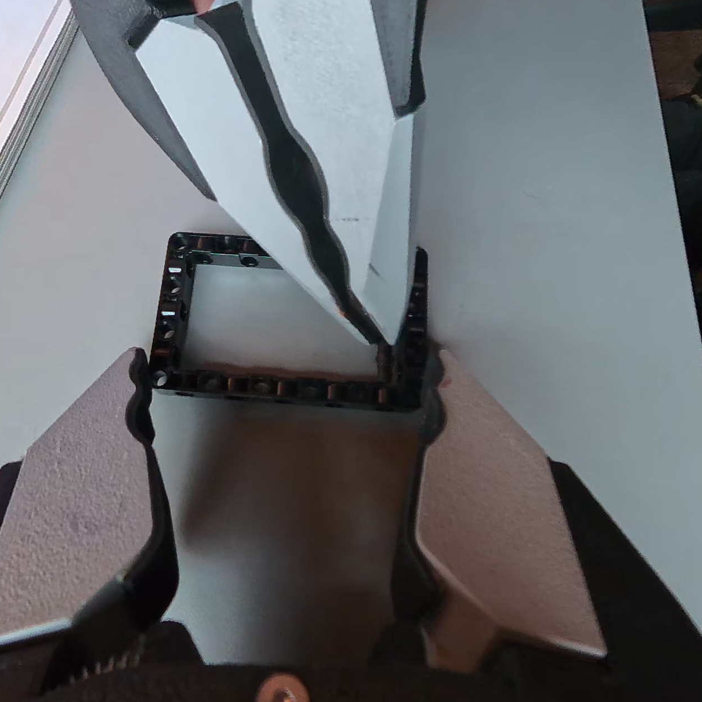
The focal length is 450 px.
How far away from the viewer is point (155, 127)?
0.404 ft

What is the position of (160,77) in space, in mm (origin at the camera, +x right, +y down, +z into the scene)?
(-50, -68, 115)

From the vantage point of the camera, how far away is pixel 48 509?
2.69 inches

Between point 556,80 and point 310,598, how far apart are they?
8.24 inches

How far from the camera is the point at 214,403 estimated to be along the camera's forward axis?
0.472 ft

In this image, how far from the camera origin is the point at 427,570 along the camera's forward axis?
0.07 metres

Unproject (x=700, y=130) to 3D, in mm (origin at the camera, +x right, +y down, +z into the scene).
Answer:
(200, -127, 314)

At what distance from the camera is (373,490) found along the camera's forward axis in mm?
140

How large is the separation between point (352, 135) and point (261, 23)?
2.9 cm

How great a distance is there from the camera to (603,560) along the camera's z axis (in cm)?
7.4

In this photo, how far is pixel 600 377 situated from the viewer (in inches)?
6.26

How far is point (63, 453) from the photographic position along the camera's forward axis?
8.1cm

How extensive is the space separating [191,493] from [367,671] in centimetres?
10.0

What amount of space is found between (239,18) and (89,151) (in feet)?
0.32

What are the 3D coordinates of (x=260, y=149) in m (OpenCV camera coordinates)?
(-0.024, -0.050, 0.116)

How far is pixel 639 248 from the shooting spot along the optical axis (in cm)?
17.6
